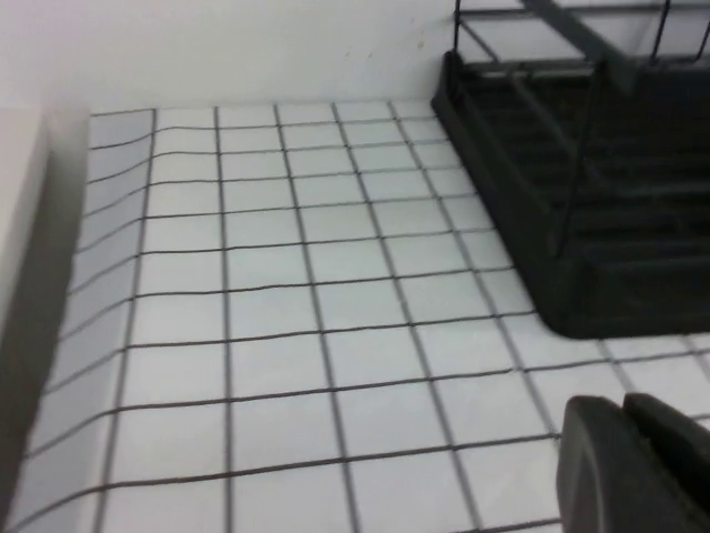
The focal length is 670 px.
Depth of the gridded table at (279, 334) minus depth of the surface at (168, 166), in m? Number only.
-0.128
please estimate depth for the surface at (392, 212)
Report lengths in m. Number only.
0.470
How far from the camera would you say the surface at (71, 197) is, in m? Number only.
0.557
